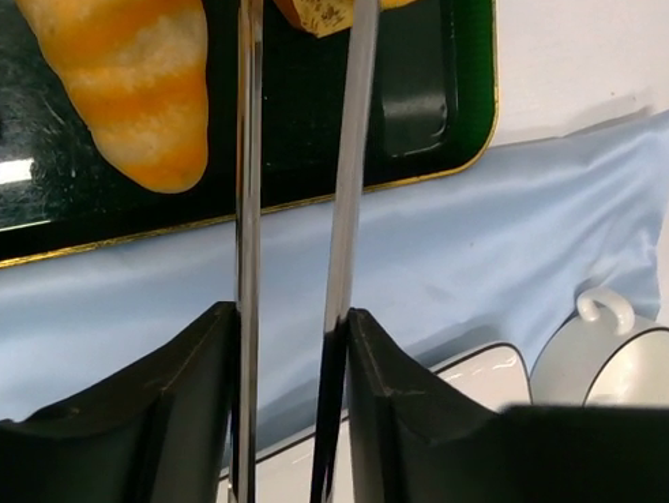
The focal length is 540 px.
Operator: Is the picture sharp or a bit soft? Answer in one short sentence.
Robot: It looks a bit soft and grainy.
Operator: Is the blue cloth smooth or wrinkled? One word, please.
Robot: Wrinkled
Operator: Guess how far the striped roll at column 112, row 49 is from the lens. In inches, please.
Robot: The image puts the striped roll at column 112, row 49 at a depth of 7.2 inches.
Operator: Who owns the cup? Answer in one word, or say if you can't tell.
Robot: Unknown
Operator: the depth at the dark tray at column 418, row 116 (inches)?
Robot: The dark tray at column 418, row 116 appears at a camera distance of 10.8 inches.
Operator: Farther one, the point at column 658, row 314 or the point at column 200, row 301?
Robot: Between the point at column 200, row 301 and the point at column 658, row 314, the one that lies farther from the camera is the point at column 658, row 314.
